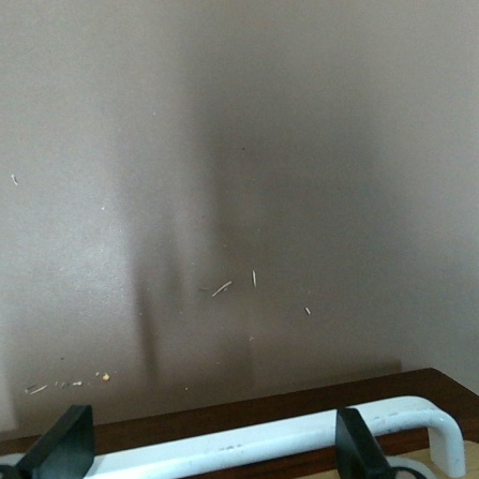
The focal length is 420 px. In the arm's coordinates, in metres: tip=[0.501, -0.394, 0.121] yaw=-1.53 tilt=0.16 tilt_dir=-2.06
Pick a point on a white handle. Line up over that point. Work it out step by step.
White handle: pixel (270, 446)
Going straight down, the gripper lands at: (199, 319)
Error right in the image ≈ 0.020 m
Error up in the image ≈ -0.008 m
Image right, in the arm's axes = (cos(yaw), sin(yaw)) = (cos(-1.53), sin(-1.53)) = (0.041, -0.999)
Image up, in the arm's axes = (-sin(yaw), cos(yaw)) = (0.999, 0.041)
Move = error right × image right + error up × image up = 0.020 × (0.041, -0.999) + (-0.008) × (0.999, 0.041) = (-0.007, -0.020) m
Target = tip + move = (0.501, -0.394) + (-0.007, -0.020) = (0.494, -0.414) m
Distance to move = √((-0.007)² + (-0.020)²) = 0.021 m
Lined up before moving (within 0.02 m)? 0.021 ≥ 0.02, so no
